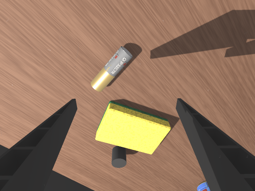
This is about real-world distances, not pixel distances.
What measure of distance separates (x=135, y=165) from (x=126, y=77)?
0.221 meters

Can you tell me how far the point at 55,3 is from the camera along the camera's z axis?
0.604 feet

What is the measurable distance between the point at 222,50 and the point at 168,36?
0.083m

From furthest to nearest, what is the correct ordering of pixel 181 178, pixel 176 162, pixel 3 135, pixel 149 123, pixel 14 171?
1. pixel 181 178
2. pixel 176 162
3. pixel 3 135
4. pixel 149 123
5. pixel 14 171

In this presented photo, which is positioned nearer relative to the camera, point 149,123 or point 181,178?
point 149,123

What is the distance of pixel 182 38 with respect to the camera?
8.32 inches

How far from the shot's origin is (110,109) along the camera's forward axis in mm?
239

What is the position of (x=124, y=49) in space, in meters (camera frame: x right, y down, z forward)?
(-0.004, -0.061, 0.203)

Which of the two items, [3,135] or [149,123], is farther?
[3,135]

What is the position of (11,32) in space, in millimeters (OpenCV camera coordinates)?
(-149, -81, 199)

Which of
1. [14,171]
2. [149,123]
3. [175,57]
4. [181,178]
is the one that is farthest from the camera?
[181,178]

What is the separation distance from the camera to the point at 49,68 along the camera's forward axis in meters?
0.226

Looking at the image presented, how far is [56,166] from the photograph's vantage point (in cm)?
34.3

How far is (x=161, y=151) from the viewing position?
0.332 meters

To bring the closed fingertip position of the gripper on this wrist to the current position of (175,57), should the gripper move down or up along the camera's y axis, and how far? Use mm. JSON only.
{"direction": "up", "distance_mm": 63}

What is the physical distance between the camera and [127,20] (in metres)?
0.197

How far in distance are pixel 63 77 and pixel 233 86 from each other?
271 mm

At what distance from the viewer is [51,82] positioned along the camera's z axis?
9.33 inches

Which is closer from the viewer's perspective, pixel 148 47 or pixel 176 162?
pixel 148 47

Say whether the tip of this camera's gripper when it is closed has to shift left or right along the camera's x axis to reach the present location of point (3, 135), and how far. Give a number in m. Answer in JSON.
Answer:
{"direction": "left", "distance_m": 0.231}

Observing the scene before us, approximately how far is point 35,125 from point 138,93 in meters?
0.195

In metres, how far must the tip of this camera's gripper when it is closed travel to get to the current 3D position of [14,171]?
0.092

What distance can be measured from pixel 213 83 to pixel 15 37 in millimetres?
294

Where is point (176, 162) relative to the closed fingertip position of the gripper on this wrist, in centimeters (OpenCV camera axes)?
(11.2, 14.6, 20.8)

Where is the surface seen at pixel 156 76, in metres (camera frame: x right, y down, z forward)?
(0.045, -0.029, 0.239)

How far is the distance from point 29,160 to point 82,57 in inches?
6.65

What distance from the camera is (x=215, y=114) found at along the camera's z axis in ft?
0.932
